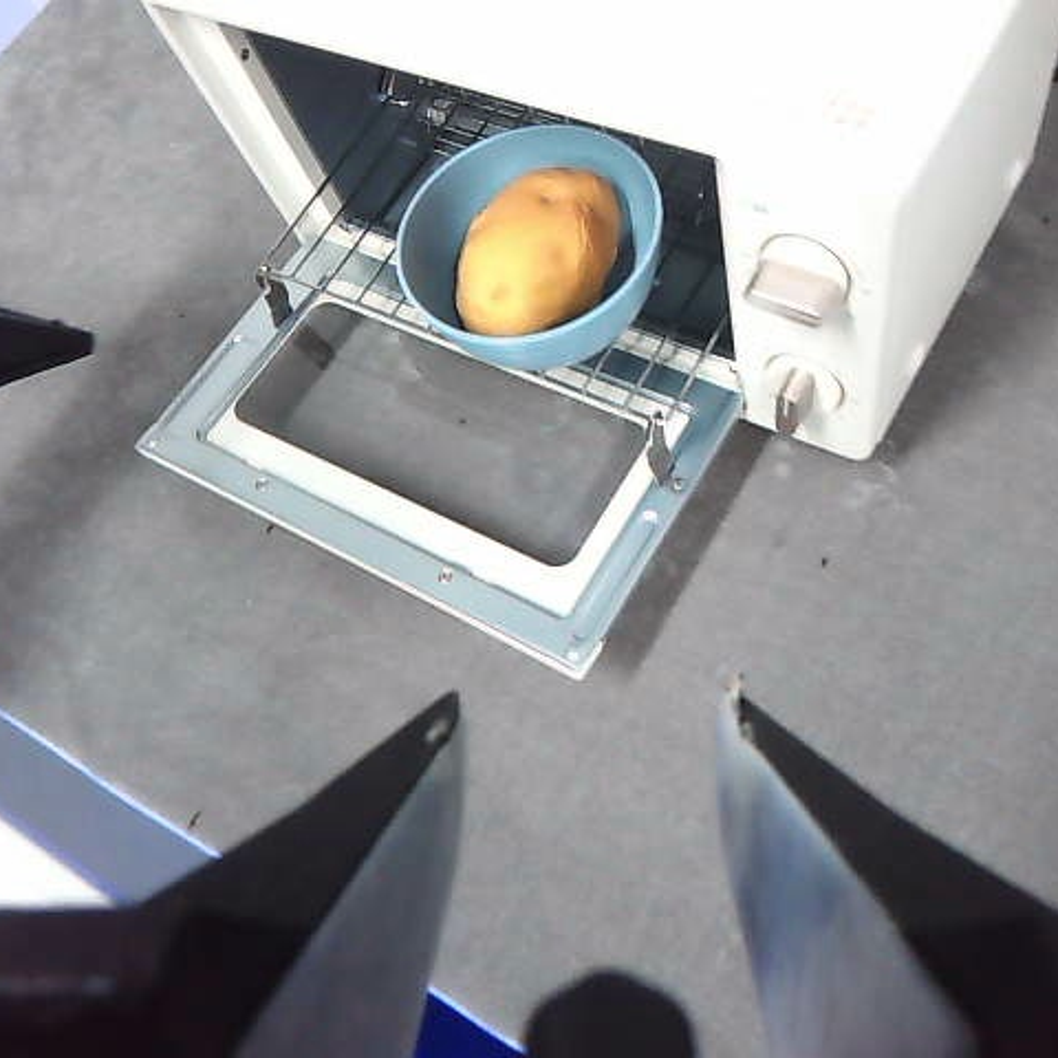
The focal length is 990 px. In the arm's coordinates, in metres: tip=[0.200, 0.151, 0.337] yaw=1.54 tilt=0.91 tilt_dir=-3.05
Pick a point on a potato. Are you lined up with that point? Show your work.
Potato: pixel (536, 247)
Going straight down, the gripper lands at: (700, 988)
Gap right in the image ≈ -0.047 m
Gap up in the image ≈ 0.253 m
Image right, in the arm's axes = (cos(yaw), sin(yaw)) = (cos(1.54), sin(1.54)) = (0.031, 1.000)
Image up, in the arm's axes = (-sin(yaw), cos(yaw)) = (-1.000, 0.031)
Move = gap right × image right + gap up × image up = -0.047 × (0.031, 1.000) + 0.253 × (-1.000, 0.031) = (-0.254, -0.039) m
Target = tip + move = (0.200, 0.151) + (-0.254, -0.039) = (-0.054, 0.112) m
Distance to move = √((-0.254)² + (-0.039)²) = 0.257 m
Lined up (within 0.02 m)? 0.257 ≥ 0.02, so no
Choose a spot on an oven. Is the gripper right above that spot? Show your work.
Oven: pixel (840, 91)
Going straight down, the gripper lands at: (700, 988)
Gap right in the image ≈ 0.069 m
Gap up in the image ≈ 0.257 m
Image right, in the arm's axes = (cos(yaw), sin(yaw)) = (cos(1.54), sin(1.54)) = (0.031, 1.000)
Image up, in the arm's axes = (-sin(yaw), cos(yaw)) = (-1.000, 0.031)
Move = gap right × image right + gap up × image up = 0.069 × (0.031, 1.000) + 0.257 × (-1.000, 0.031) = (-0.255, 0.077) m
Target = tip + move = (0.200, 0.151) + (-0.255, 0.077) = (-0.055, 0.228) m
Distance to move = √((-0.255)² + 0.077²) = 0.266 m
Lined up (within 0.02 m)? 0.266 ≥ 0.02, so no
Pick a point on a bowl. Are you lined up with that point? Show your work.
Bowl: pixel (448, 210)
Going straight down, the gripper lands at: (700, 988)
Gap right in the image ≈ -0.091 m
Gap up in the image ≈ 0.299 m
Image right, in the arm's axes = (cos(yaw), sin(yaw)) = (cos(1.54), sin(1.54)) = (0.031, 1.000)
Image up, in the arm's axes = (-sin(yaw), cos(yaw)) = (-1.000, 0.031)
Move = gap right × image right + gap up × image up = -0.091 × (0.031, 1.000) + 0.299 × (-1.000, 0.031) = (-0.302, -0.082) m
Target = tip + move = (0.200, 0.151) + (-0.302, -0.082) = (-0.102, 0.069) m
Distance to move = √((-0.302)² + (-0.082)²) = 0.313 m
Lined up (within 0.02 m)? 0.313 ≥ 0.02, so no
